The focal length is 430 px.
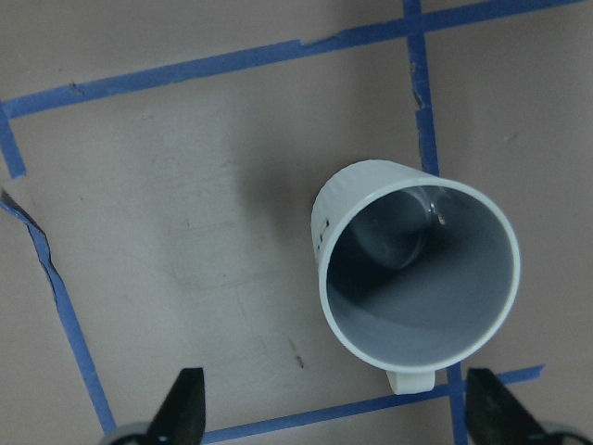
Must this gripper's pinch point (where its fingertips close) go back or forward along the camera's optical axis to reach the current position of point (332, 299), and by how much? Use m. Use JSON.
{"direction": "forward", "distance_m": 0.038}

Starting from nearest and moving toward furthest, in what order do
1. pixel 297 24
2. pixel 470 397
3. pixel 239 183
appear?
1. pixel 470 397
2. pixel 297 24
3. pixel 239 183

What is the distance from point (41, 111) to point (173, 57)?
3.20 inches

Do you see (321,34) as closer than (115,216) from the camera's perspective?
Yes

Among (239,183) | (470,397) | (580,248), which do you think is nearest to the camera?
(470,397)

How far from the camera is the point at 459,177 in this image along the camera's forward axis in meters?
0.262

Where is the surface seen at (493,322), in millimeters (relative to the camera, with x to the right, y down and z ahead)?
(81, 42, 180)

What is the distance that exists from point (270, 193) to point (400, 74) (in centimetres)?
10.2

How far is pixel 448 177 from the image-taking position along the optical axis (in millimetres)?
262

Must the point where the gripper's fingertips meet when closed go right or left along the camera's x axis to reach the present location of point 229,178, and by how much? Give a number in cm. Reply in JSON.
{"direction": "left", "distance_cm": 5.4}

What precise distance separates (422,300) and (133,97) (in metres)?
0.196

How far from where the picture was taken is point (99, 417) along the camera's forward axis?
293 mm

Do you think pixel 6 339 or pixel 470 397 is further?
pixel 6 339

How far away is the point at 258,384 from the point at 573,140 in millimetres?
254

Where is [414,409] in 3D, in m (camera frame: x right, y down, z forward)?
(0.081, 0.133, 0.304)

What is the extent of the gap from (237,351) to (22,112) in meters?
0.193

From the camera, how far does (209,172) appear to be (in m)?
0.254

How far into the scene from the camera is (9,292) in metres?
0.267

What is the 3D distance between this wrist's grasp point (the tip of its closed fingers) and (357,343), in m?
0.028

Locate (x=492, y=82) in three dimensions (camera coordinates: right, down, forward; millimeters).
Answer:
(111, -81, 248)

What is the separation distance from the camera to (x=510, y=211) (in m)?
0.270

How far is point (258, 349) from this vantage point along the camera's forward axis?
0.939 ft

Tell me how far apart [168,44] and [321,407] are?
25.2cm

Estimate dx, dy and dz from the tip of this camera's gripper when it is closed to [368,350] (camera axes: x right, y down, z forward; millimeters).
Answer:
(18, -3, 25)

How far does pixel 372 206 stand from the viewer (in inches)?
10.30

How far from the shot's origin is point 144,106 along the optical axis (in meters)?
0.242

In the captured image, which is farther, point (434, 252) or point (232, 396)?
point (232, 396)
